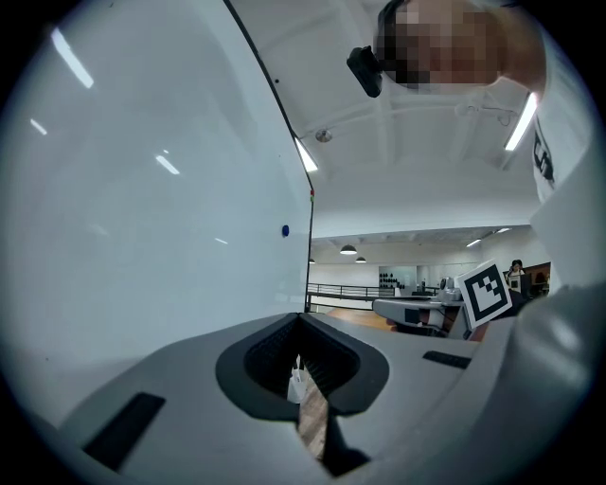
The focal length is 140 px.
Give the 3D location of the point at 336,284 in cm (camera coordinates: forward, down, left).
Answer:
(648.6, 200.1, -159.4)

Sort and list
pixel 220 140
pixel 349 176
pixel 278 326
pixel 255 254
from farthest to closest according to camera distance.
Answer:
pixel 349 176 > pixel 255 254 > pixel 220 140 > pixel 278 326

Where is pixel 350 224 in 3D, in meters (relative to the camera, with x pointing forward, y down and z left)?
(2.798, -0.351, -0.973)

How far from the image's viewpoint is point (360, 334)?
70mm

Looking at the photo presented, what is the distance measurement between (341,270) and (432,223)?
4625 mm

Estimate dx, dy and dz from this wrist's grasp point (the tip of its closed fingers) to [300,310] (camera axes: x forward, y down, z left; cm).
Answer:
(38.9, 19.8, 1.6)

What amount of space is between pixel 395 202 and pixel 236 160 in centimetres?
309.5

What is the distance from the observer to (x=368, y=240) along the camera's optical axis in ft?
17.68

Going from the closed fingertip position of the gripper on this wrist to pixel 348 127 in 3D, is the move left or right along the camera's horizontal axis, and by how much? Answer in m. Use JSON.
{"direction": "right", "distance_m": 0.596}

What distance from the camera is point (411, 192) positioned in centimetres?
239.0

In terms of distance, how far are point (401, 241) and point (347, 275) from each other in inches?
106.54

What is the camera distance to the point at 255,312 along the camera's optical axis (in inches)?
9.09

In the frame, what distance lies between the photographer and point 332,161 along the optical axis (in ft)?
8.71

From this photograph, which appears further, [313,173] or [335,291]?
[335,291]

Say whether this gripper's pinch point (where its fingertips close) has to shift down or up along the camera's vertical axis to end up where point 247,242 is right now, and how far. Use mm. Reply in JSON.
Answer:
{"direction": "up", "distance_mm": 54}

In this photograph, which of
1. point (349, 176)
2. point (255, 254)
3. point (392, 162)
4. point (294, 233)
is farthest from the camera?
point (349, 176)

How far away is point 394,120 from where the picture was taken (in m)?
1.63

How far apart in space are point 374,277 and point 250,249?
6785mm

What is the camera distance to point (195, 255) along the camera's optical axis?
129 mm

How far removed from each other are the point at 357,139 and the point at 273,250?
2.76 meters

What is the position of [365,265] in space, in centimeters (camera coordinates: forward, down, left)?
(602.0, 104.5, -276.9)

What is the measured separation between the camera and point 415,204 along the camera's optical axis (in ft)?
7.57

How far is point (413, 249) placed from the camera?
16.266ft

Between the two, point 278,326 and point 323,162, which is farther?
point 323,162

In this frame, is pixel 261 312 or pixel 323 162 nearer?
pixel 261 312

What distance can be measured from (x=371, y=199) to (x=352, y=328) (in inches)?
123.80

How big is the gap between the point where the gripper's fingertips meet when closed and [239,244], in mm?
143
